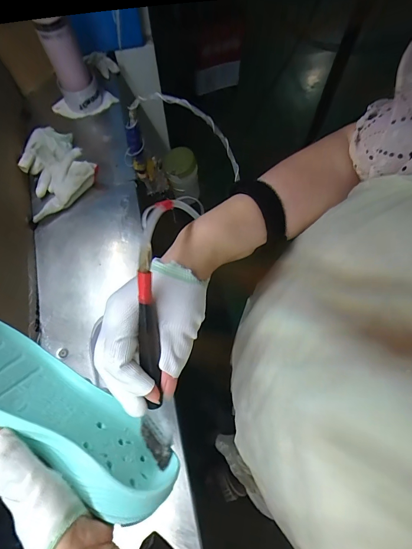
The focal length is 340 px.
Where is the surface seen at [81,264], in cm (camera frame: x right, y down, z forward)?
(-23.2, -1.9, 64.0)

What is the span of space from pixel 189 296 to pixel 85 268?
1.406 feet

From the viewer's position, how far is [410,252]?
190mm

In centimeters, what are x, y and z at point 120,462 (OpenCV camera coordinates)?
(-6.8, 15.0, 27.5)

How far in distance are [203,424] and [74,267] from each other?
14.21 inches

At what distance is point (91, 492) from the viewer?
243mm

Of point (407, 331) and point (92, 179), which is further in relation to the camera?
point (92, 179)

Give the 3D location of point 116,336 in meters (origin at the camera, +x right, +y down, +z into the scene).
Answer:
(-0.067, 0.046, 0.256)

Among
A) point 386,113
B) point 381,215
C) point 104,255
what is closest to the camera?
point 381,215

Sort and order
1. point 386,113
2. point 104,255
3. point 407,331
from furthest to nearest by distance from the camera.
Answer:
point 104,255, point 386,113, point 407,331

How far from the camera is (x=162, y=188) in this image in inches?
30.85

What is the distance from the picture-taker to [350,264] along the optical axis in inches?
8.62

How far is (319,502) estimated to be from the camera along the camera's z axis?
19.4cm

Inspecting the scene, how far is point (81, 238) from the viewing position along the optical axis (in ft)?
2.14

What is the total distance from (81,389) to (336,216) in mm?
257

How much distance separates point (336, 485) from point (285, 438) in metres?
0.05

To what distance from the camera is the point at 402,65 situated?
0.23 m

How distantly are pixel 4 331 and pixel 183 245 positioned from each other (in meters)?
0.17

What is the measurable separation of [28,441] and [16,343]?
9.2 centimetres

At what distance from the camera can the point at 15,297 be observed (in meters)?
0.66

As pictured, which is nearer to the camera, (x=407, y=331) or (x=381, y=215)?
(x=407, y=331)

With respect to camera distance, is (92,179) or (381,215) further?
(92,179)

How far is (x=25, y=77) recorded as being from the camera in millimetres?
757
